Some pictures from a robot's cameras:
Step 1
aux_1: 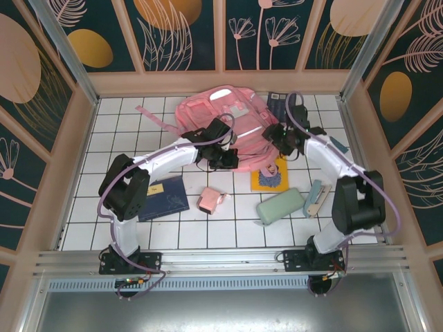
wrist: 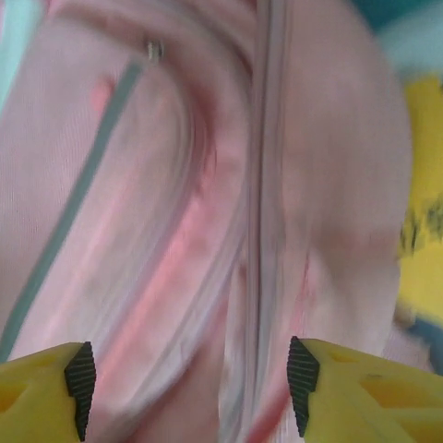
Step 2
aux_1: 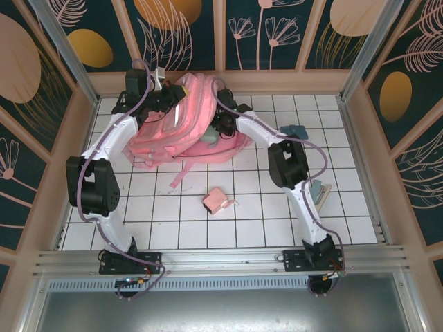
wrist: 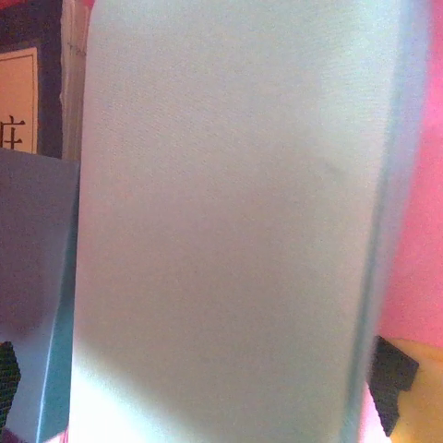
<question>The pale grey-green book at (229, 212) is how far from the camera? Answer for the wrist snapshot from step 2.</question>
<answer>About 8.4 centimetres.</answer>
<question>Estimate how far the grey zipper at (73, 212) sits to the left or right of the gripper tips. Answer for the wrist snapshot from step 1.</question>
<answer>I'd say 5.9 centimetres left.</answer>
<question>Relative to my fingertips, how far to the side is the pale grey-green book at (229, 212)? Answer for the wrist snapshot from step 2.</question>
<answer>0.9 centimetres right, more or less.</answer>
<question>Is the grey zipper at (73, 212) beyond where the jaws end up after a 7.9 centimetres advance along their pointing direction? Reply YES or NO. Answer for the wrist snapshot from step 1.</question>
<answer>YES.</answer>
